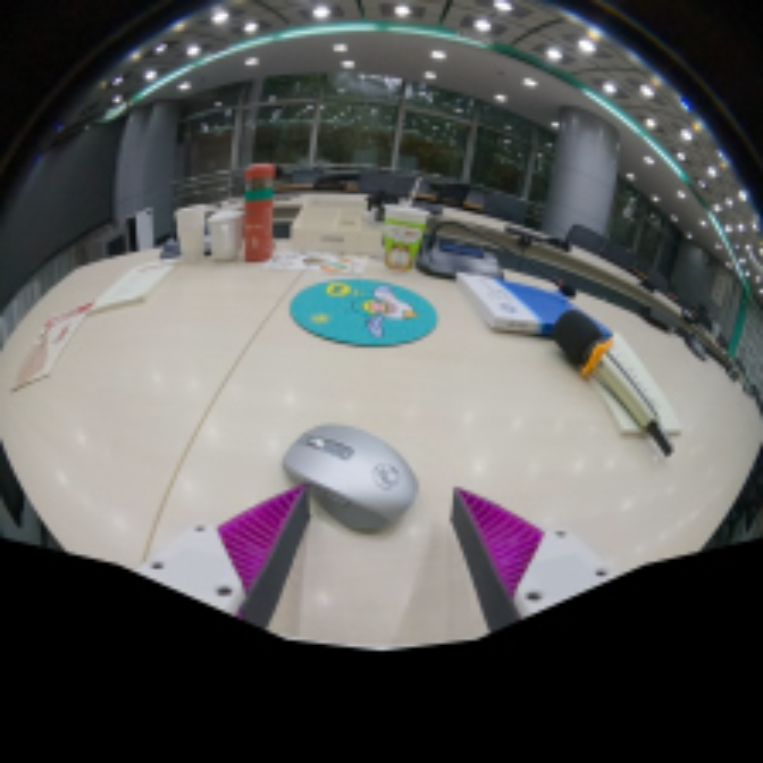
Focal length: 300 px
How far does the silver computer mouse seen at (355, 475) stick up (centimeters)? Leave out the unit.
3.2
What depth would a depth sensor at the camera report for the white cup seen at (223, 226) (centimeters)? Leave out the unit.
50.7
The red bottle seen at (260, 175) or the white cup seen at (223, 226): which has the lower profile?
white cup
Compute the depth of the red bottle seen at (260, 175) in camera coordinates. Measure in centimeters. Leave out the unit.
45.9
